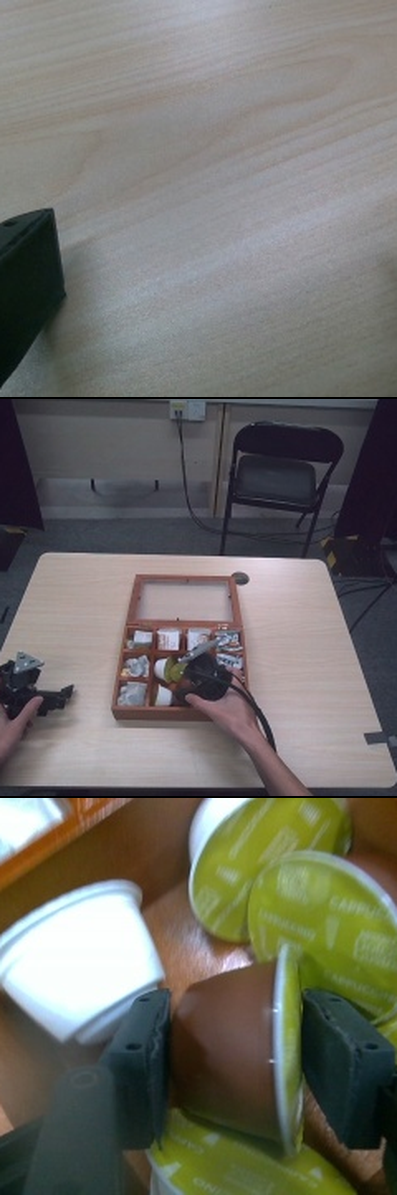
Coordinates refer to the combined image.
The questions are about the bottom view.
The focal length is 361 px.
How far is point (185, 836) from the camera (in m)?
0.124
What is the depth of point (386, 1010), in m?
0.091
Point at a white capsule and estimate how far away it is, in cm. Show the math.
Position in the image: (75, 967)
Edge pixels: (27, 1014), (140, 897)
Apparent span = sqrt((140 - 27)^2 + (1014 - 897)^2) = 163 px
Actual span: about 4.5 cm
Distance from the camera = focal length * actual span / apparent span = 361 * 4.5 / 163 = 10.0 cm
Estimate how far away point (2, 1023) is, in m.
0.102
